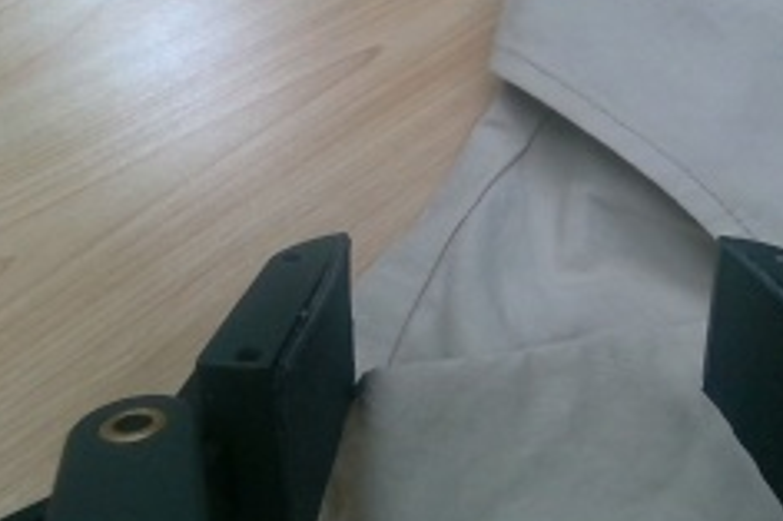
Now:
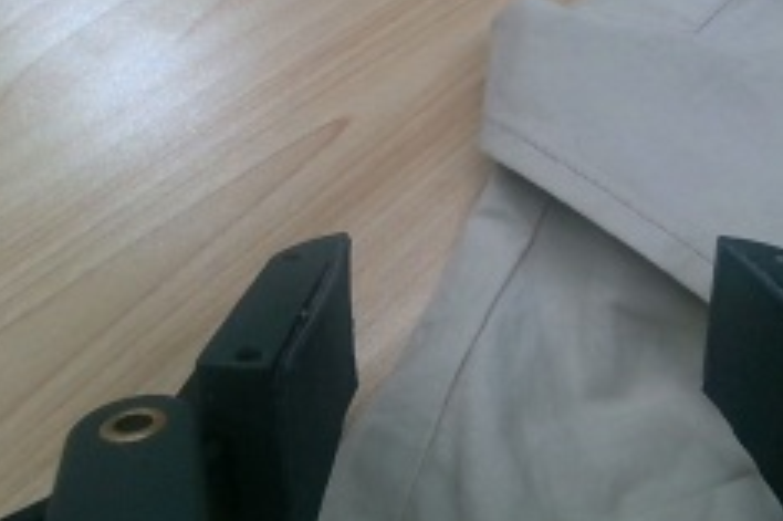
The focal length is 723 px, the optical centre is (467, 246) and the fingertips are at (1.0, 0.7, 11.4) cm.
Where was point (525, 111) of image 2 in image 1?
[529, 38]
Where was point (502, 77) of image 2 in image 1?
[513, 13]
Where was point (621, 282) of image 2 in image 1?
[599, 176]
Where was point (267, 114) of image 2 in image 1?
[307, 42]
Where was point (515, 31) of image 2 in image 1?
out of view
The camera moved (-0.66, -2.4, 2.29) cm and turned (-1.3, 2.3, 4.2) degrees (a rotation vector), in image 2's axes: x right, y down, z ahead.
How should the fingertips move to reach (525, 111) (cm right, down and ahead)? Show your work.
Same point in image 1: (529, 38)
Lens distortion: small
With the camera's turn undone = (529, 38) rotated by (1.3, -2.3, -4.2) degrees = (484, 18)
Shift in y = 18 - 111 = -93 px
Pixels from centre = 18 - 246 = -228 px
Depth = (focal length * move down - pixels from centre * move ahead) / shift = (723 * (-2.4) - (-228) * 2.29) / (-93) = (-1735.2 - (-522.12)) / (-93) = -1213.08 / (-93) = 13.0 cm
Right of the camera = (x - centre x) * depth / focal length = (525 - 467) * 13.0 / 723 = 1.0 cm
Down from the camera = (y - centre y) * depth / focal length = (111 - 246) * 13.0 / 723 = -2.4 cm
Offset = (right, down, depth) - fingertips = (1.0, -2.4, 13.0) - (1.0, 0.7, 11.4) = (0.0, -3.1, 1.6) cm
Between the fingers? no
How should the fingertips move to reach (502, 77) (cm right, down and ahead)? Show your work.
Same point in image 1: (513, 13)
Lens distortion: small
With the camera's turn undone = (513, 13) rotated by (1.3, -2.3, -4.2) degrees = (466, -7)
Shift in y = -7 - 77 = -84 px
Pixels from centre = -7 - 246 = -253 px
Depth = (focal length * move down - pixels from centre * move ahead) / shift = (723 * (-2.4) - (-253) * 2.29) / (-84) = (-1735.2 - (-579.37)) / (-84) = -1155.83 / (-84) = 13.8 cm
Right of the camera = (x - centre x) * depth / focal length = (502 - 467) * 13.8 / 723 = 0.7 cm
Down from the camera = (y - centre y) * depth / focal length = (77 - 246) * 13.8 / 723 = -3.2 cm
Offset = (right, down, depth) - fingertips = (0.7, -3.2, 13.8) - (1.0, 0.7, 11.4) = (-0.3, -3.9, 2.4) cm
Between the fingers? no
